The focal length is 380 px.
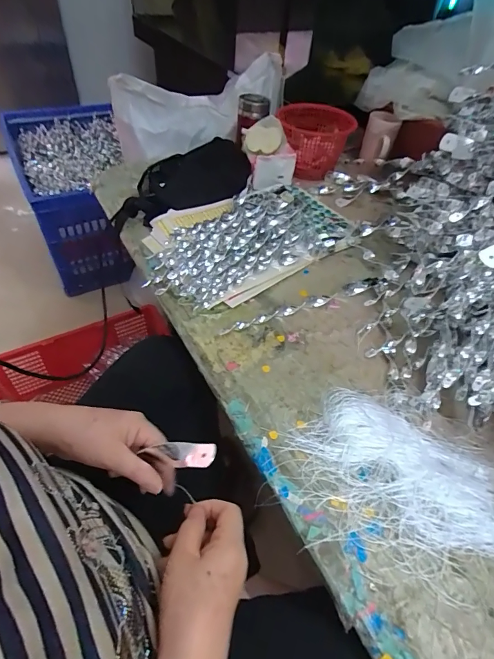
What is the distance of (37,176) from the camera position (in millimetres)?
1396

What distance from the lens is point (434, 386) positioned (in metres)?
0.477

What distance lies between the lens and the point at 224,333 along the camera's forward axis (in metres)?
0.567

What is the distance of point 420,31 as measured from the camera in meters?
1.004

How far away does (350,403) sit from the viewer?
0.498 meters

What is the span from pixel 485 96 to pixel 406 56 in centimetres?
52.3

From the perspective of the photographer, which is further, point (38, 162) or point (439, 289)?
point (38, 162)

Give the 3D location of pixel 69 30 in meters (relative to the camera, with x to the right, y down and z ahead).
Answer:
(-0.894, -1.505, 1.919)

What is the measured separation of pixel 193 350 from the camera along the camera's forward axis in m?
0.552

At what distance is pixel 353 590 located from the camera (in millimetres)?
363

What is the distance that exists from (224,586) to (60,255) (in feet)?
4.586

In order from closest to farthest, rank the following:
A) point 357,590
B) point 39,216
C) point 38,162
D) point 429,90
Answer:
point 357,590
point 429,90
point 39,216
point 38,162

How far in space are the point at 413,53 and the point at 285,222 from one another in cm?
71.0

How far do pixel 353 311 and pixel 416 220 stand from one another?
21.4 cm

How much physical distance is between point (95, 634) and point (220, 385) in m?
0.317

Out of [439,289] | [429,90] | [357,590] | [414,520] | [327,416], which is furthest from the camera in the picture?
[429,90]

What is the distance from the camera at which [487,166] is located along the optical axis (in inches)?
25.09

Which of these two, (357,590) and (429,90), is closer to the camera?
(357,590)

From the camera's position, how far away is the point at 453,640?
1.119 ft

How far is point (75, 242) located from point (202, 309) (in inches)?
39.02

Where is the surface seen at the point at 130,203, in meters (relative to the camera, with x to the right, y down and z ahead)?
(-0.219, -0.237, 0.718)

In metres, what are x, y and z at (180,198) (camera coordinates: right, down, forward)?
(-0.134, -0.262, 0.766)

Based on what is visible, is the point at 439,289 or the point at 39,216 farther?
the point at 39,216
